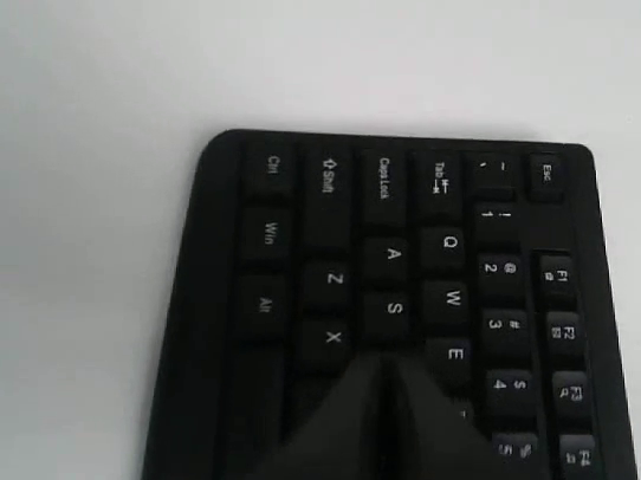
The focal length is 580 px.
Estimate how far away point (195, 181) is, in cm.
19.9
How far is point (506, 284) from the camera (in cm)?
18.9
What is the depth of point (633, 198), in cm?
23.2
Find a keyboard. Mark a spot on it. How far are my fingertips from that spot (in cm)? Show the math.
Where the fingertips would meet: at (385, 423), depth ~ 12.0 cm
Keyboard: at (332, 245), depth ~ 18.8 cm
Ahead = object depth - fingertip depth = 18.8 - 12.0 = 6.8 cm
Right of the fingertips ~ -1.6 cm
Down from the fingertips ~ -3.8 cm
Distance = sqrt(ahead**2 + right**2 + down**2) = sqrt(6.8**2 + (-1.6)**2 + (-3.8)**2) = 8.0 cm
